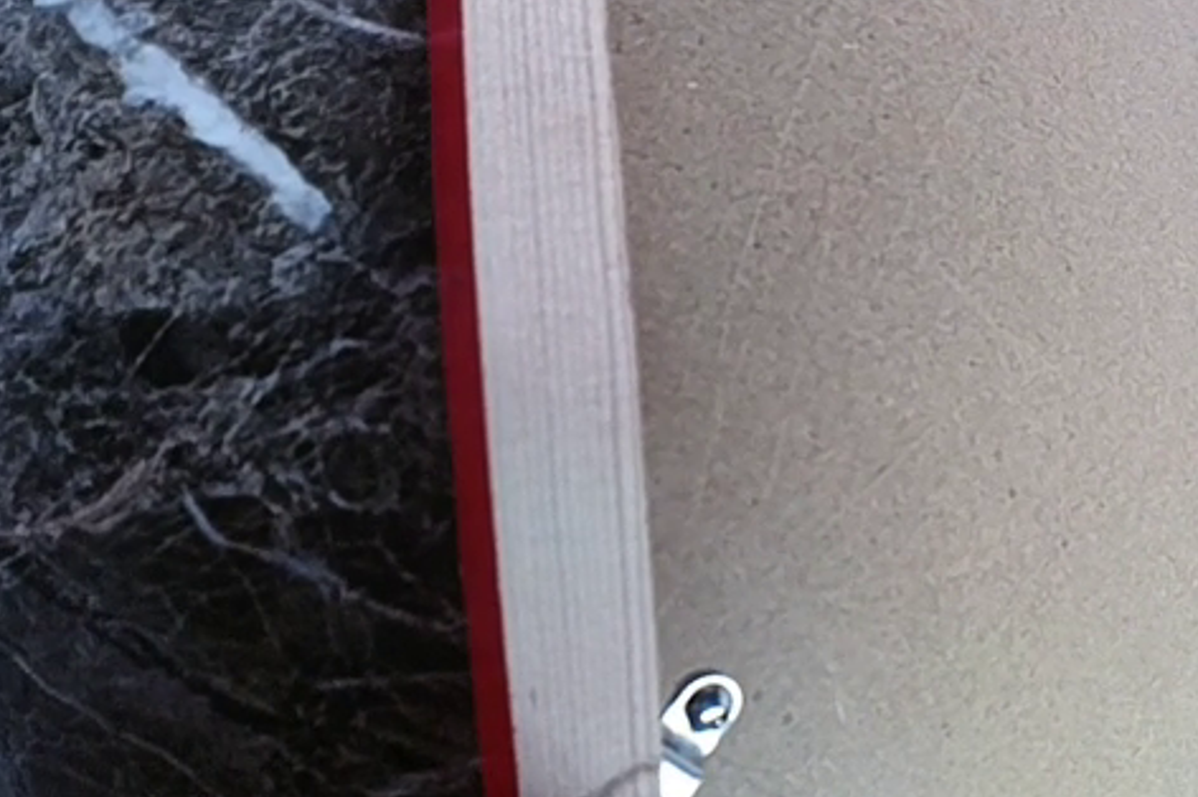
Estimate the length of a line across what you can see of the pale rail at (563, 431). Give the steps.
Actual span: about 1.9 cm
Endpoints: (455, 439), (640, 427)
Span in the image = sqrt((640 - 455)^2 + (439 - 427)^2) = 185 px
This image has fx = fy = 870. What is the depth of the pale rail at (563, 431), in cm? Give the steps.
Distance = focal length * actual span / span in the image = 870 * 1.9 / 185 = 8.9 cm
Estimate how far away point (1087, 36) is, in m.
0.117
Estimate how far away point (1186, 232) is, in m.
0.123
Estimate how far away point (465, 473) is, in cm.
9.0
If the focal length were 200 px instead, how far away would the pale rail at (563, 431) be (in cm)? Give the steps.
Distance = focal length * actual span / span in the image = 200 * 1.9 / 185 = 2.1 cm
